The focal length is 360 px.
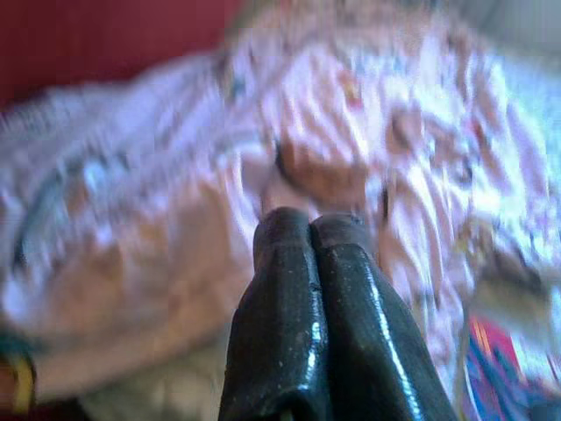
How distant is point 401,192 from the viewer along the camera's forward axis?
0.43 meters

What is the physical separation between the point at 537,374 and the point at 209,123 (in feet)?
1.71

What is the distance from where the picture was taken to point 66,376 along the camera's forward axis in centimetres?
32.0

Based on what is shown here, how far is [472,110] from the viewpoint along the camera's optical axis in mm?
771

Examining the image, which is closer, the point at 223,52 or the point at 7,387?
the point at 7,387

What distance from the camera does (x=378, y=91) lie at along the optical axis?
2.454ft

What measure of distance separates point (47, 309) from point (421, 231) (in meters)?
0.39

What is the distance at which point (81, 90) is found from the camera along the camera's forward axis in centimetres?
45.0

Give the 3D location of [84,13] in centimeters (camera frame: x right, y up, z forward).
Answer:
(-21.2, 21.0, 37.4)

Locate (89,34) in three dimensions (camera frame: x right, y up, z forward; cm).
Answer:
(-22.1, 20.1, 40.0)

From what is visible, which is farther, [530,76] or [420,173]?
[530,76]

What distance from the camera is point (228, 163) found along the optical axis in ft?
1.16

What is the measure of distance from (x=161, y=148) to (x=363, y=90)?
0.47 metres

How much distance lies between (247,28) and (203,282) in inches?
27.43

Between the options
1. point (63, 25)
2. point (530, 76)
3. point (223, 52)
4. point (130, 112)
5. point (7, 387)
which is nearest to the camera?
point (7, 387)

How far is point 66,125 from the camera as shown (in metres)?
0.40

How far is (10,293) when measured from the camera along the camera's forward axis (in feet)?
1.05

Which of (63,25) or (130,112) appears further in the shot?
(130,112)

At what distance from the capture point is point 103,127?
1.369ft

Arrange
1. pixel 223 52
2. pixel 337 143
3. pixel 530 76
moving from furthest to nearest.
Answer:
pixel 530 76 → pixel 223 52 → pixel 337 143

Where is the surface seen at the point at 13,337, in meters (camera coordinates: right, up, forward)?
(-0.240, -0.114, 0.312)

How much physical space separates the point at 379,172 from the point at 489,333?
9.12 inches

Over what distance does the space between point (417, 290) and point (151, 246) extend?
263mm
